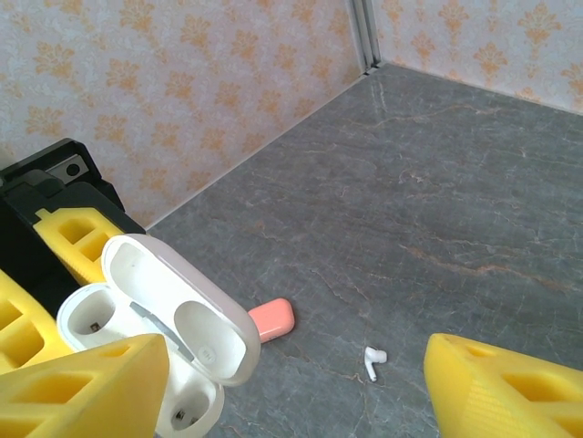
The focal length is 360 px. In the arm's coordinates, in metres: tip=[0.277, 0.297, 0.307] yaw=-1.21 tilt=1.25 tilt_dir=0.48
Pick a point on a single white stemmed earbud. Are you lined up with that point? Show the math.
Single white stemmed earbud: at (373, 359)
Where the gripper would land if lowered vertically: below the picture
Error right in the picture ≈ -0.014 m
Error up in the picture ≈ 0.108 m
Picture right, in the arm's axes = (cos(yaw), sin(yaw)) = (cos(-1.21), sin(-1.21)) = (0.353, -0.936)
Picture up, in the arm's axes = (-sin(yaw), cos(yaw)) = (0.936, 0.353)
Move = error right · picture right + error up · picture up = -0.014 · (0.353, -0.936) + 0.108 · (0.936, 0.353) = (0.096, 0.051) m
New position = tip + move = (0.277, 0.297) + (0.096, 0.051) = (0.373, 0.348) m
Length of the move = √(0.096² + 0.051²) = 0.109 m
Lined up (within 0.02 m)? 0.109 ≥ 0.02, so no
